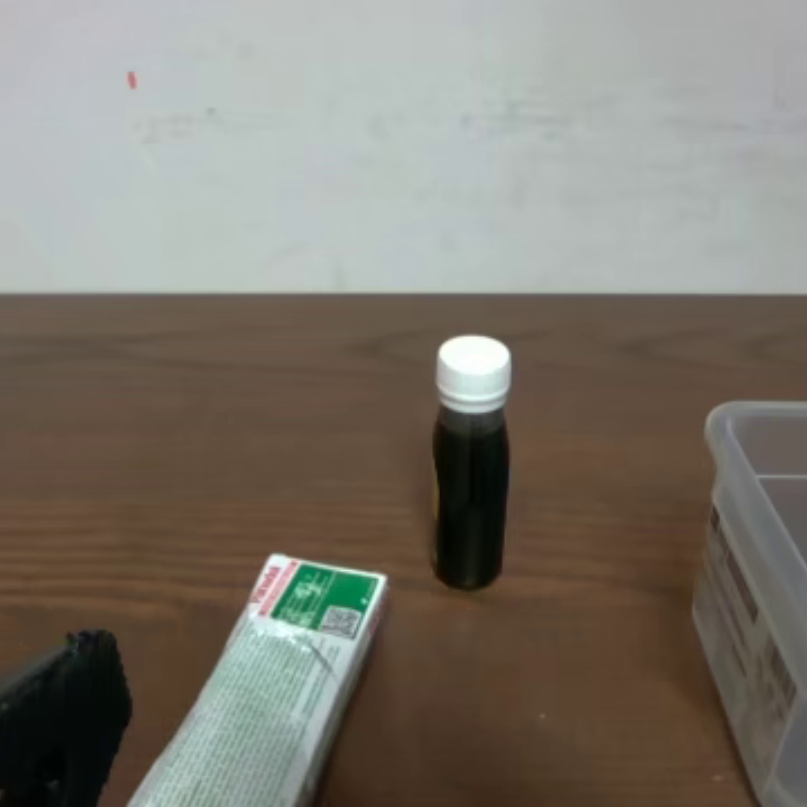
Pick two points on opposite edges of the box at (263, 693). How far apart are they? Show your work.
Real size ≈ 4.9 cm
Endpoints: (215, 666), (332, 732)
Apparent size = √((332 − 215)² + (732 − 666)²) = 134 px
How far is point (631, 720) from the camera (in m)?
0.28
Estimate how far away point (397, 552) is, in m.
0.35
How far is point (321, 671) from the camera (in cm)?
26.1
